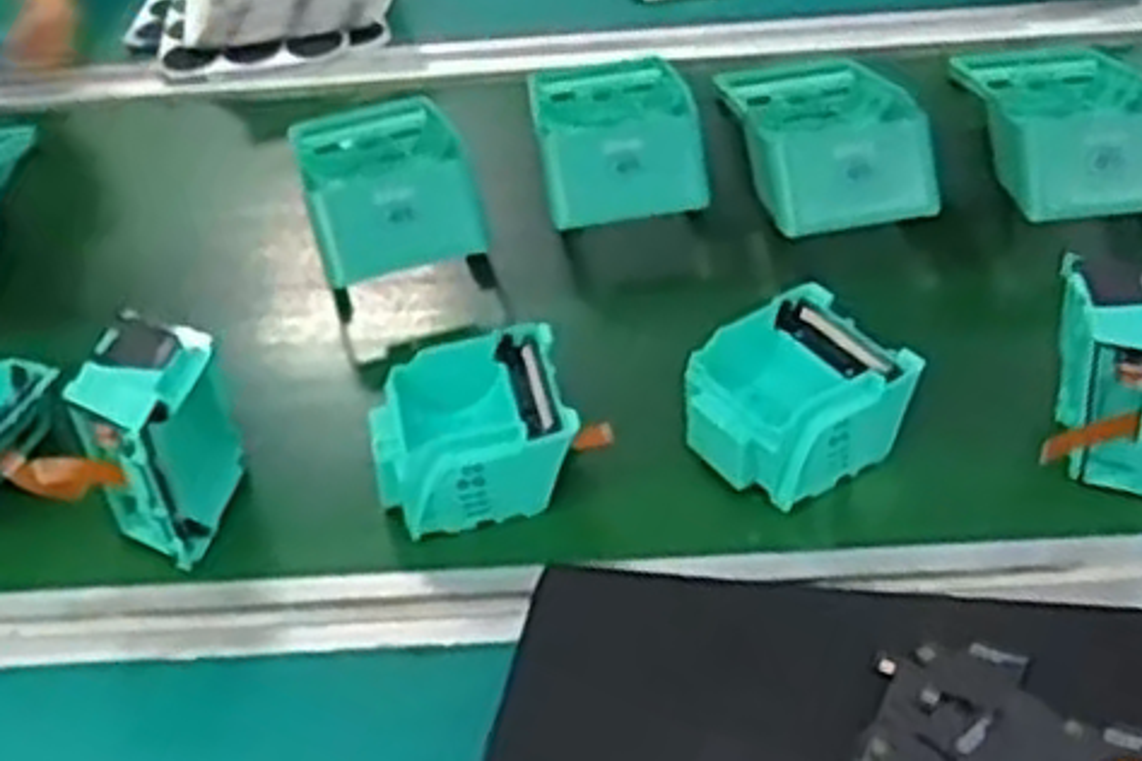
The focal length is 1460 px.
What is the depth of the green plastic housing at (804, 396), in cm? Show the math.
Endpoints: (710, 336), (883, 460)
Actual size ≈ 8.8 cm
Size in pixels = √((883 - 710)² + (460 - 336)²) = 213 px
Distance from the camera = focal length · actual size / size in pixels = 1460 · 8.8 / 213 = 60.3 cm
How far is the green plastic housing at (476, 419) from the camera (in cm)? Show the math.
Endpoints: (372, 458), (578, 413)
Actual size ≈ 8.7 cm
Size in pixels = √((578 - 372)² + (458 - 413)²) = 211 px
Distance from the camera = focal length · actual size / size in pixels = 1460 · 8.7 / 211 = 60.2 cm
